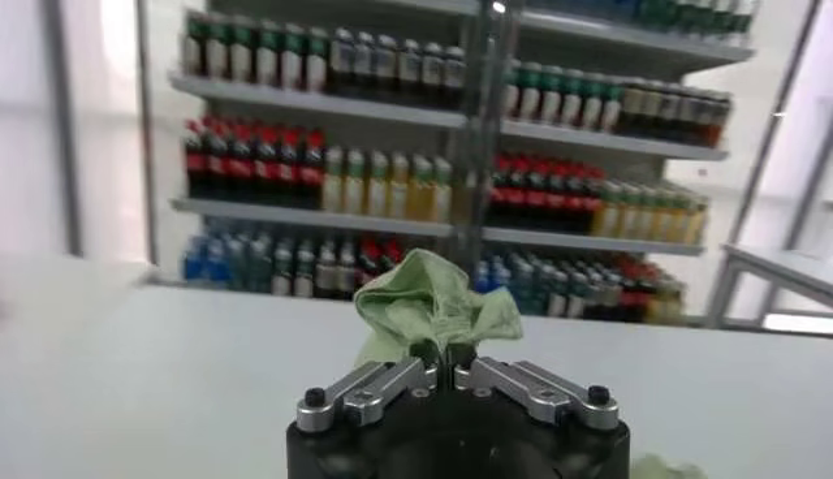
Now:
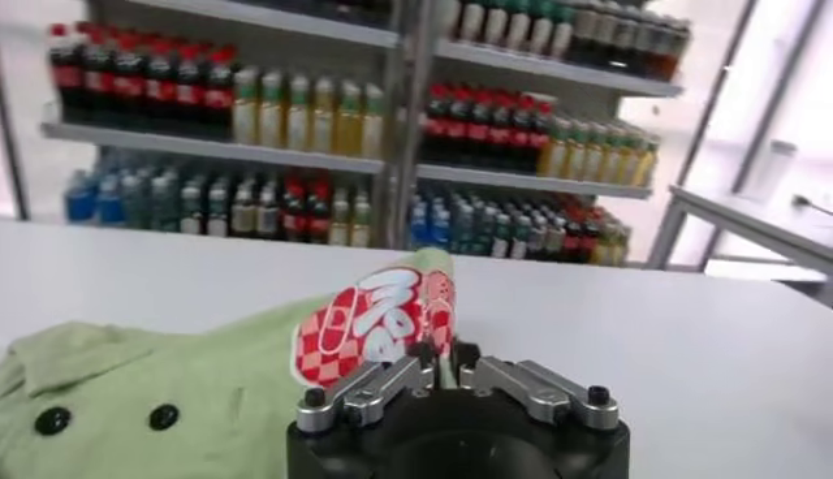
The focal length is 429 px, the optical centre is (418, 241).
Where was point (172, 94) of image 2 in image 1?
[275, 172]
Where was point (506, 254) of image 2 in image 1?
[564, 309]
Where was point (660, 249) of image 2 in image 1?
[716, 304]
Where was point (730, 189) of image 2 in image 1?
[783, 246]
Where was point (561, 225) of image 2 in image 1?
[616, 282]
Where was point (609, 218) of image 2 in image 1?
[663, 274]
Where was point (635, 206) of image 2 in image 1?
[689, 263]
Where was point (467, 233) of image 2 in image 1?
[527, 290]
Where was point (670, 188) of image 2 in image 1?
[723, 246]
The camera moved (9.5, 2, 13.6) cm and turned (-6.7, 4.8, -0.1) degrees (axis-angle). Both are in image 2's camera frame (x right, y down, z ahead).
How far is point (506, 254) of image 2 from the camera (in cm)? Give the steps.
Match in image 1: (564, 309)
Lens distortion: small
Corrected for the turn = (564, 309) rotated by (6.7, -4.8, 0.1) degrees = (523, 257)
Disparity in x = 523 − 506 = 17 px
Pixels from centre = 523 − 418 = 105 px
Depth = (focal length × move right − pixels from centre × move ahead) ÷ disparity = (429 × 9.5 − 105 × 13.6) ÷ 17 = (4075.5 − 1428) ÷ 17 = 2647.5 ÷ 17 = 155.7 cm
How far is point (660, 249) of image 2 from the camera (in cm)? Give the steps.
Match in image 1: (716, 304)
Lens distortion: small
Corrected for the turn = (716, 304) rotated by (6.7, -4.8, 0.1) degrees = (663, 252)
Disparity in x = 663 − 660 = 3 px, too small to triangulate
Estimated depth ≈ 144.5 cm
